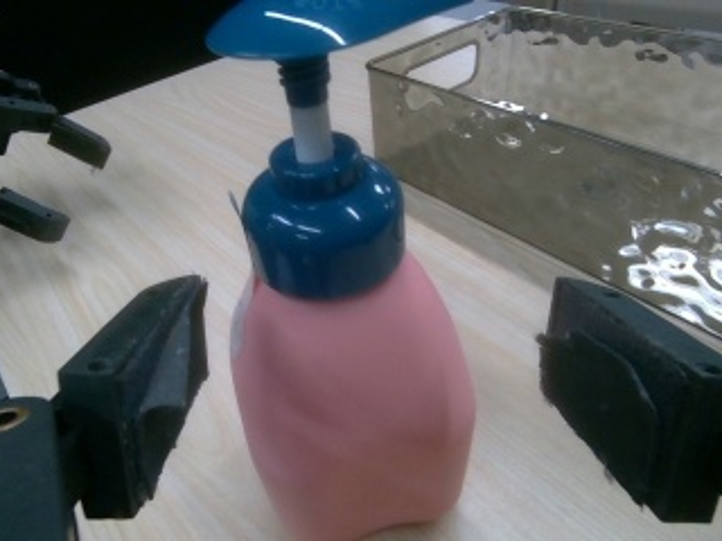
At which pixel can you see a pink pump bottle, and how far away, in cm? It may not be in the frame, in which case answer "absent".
(355,373), 11.9 cm
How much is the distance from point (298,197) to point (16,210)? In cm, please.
approximately 24.9 cm
